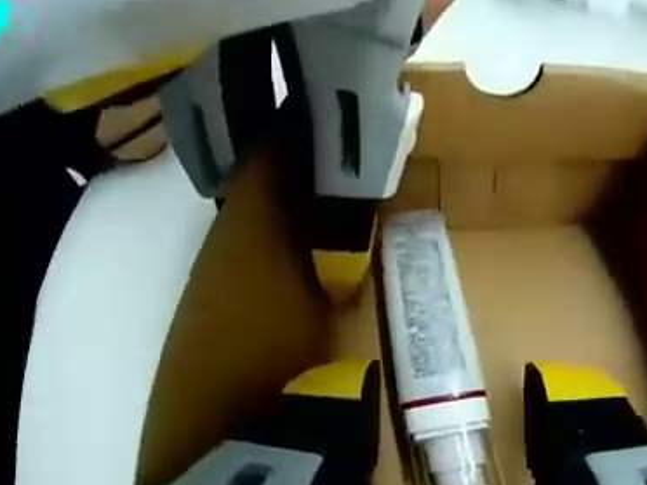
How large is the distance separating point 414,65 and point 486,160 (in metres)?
0.050

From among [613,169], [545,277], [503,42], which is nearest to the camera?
[613,169]

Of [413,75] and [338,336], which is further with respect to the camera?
[338,336]

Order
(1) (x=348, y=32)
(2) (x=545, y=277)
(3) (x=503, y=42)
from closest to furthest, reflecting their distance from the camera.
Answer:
(1) (x=348, y=32), (2) (x=545, y=277), (3) (x=503, y=42)

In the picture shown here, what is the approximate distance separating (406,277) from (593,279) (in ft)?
0.302

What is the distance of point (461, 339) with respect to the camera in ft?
0.376

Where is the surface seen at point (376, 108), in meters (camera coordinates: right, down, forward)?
(0.012, -0.034, 0.088)

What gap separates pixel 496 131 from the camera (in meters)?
0.123

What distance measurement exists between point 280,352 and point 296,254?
3.5cm

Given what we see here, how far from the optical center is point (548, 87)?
0.104 meters

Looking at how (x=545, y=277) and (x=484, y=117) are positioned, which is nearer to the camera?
(x=484, y=117)

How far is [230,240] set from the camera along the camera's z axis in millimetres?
92

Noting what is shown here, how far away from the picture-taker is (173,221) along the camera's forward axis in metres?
0.237

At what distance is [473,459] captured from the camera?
0.298ft

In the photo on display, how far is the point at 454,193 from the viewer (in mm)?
154

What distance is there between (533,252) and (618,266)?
1.79 inches

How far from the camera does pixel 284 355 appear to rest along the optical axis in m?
0.120

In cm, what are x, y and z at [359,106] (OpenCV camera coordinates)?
(0.8, -3.5, 9.1)

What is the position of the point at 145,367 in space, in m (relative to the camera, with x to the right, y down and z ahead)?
(-0.100, 0.067, 0.172)

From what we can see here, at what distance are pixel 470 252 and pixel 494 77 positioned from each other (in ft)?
0.618

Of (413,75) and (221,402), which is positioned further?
(413,75)

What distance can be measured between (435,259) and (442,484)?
82mm

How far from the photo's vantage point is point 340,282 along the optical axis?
141 millimetres
